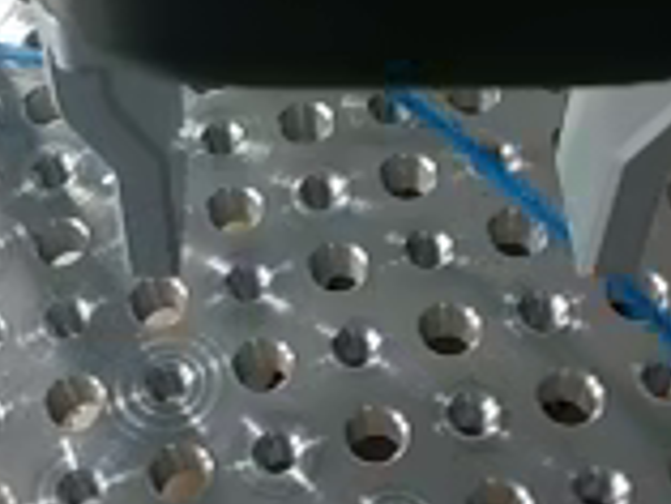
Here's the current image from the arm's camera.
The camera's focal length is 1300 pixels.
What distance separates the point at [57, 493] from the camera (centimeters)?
19 centimeters
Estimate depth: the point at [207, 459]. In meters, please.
0.19 meters
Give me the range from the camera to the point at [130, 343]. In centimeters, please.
20 centimeters
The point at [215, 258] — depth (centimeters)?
20 centimeters
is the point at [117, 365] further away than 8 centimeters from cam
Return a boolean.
True
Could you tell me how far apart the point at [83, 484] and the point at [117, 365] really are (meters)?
0.02 meters
